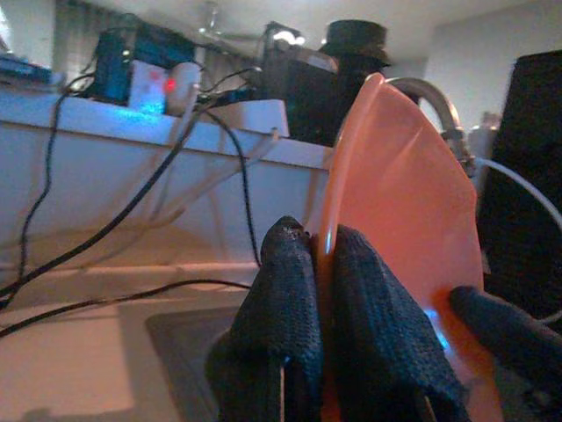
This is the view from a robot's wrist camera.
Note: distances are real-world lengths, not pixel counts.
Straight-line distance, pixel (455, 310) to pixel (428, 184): 0.08 m.
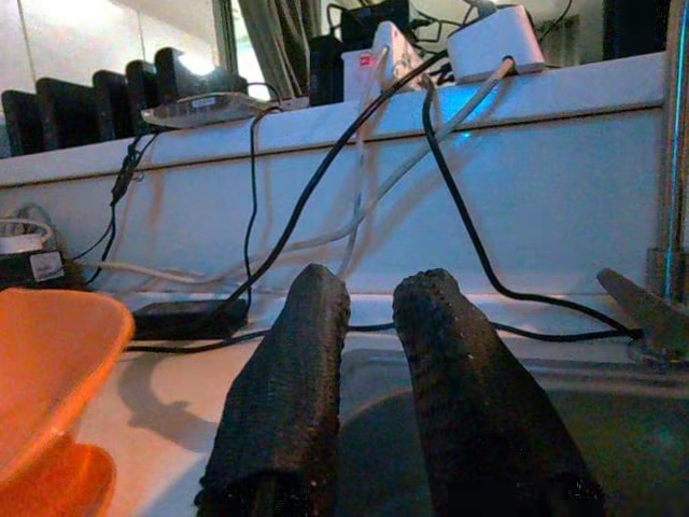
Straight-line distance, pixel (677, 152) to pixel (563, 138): 0.09 m.
